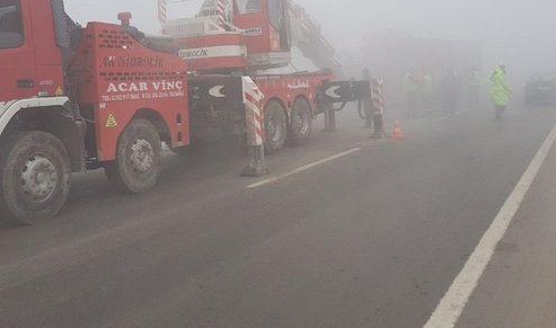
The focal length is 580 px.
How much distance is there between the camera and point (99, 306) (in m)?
3.85

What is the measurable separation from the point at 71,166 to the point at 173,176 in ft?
7.90

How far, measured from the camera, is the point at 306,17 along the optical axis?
1710cm

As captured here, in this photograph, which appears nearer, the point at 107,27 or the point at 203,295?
the point at 203,295

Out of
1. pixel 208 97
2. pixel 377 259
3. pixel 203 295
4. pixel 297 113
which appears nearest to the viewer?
pixel 203 295

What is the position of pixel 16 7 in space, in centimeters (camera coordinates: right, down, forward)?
(-272, -163, 589)

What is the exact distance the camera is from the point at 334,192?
23.9 ft

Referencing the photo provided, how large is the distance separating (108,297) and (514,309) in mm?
2718

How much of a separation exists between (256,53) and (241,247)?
747 cm

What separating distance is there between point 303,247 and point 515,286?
1.72m

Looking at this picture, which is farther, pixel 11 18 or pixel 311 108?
pixel 311 108

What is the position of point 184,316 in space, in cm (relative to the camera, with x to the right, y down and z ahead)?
(-60, 98, 368)

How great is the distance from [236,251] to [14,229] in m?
2.56

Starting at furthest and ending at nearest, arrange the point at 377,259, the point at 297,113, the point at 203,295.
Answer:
the point at 297,113
the point at 377,259
the point at 203,295

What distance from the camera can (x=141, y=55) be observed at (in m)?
7.37

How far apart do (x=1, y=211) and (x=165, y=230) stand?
5.77 feet

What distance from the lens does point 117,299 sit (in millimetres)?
3958

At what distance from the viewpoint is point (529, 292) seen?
404cm

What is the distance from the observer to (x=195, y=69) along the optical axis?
36.2ft

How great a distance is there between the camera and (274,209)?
6.43 metres

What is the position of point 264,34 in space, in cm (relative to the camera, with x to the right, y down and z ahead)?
(-28, -265, 1181)

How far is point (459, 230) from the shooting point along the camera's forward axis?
5.55 metres

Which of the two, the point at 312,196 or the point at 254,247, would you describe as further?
the point at 312,196
